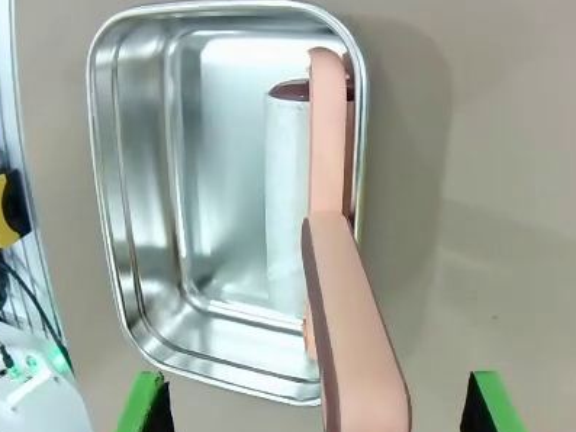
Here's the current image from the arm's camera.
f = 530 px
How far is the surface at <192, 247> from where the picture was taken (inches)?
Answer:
12.0
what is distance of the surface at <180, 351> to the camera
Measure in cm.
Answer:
28.1
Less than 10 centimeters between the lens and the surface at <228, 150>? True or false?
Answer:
False.
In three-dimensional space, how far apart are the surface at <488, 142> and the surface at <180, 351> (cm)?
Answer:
19.3
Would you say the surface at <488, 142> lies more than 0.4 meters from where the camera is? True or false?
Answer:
False.
